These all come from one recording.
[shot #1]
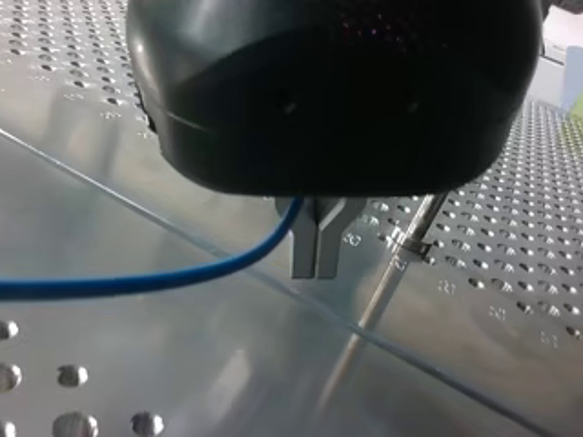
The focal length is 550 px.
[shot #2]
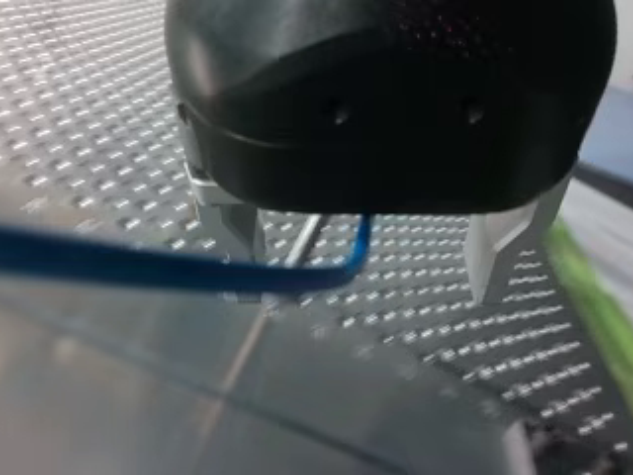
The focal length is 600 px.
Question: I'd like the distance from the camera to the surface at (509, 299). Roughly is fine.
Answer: 36cm

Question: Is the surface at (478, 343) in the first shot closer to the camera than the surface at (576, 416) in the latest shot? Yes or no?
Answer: yes

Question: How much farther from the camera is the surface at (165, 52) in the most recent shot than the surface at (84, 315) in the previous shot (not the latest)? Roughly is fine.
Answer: 34cm

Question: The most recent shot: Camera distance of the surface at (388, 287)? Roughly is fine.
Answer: 30cm

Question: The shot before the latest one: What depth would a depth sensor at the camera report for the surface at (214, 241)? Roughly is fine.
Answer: 18cm

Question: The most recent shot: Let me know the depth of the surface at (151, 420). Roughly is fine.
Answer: 17cm

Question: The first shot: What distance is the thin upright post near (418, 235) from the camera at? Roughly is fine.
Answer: 23cm

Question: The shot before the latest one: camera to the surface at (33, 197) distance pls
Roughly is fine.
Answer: 17cm

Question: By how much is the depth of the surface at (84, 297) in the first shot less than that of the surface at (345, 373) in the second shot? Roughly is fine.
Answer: 9cm

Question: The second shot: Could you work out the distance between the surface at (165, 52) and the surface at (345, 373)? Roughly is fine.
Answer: 34cm

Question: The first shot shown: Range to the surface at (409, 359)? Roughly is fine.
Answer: 16cm

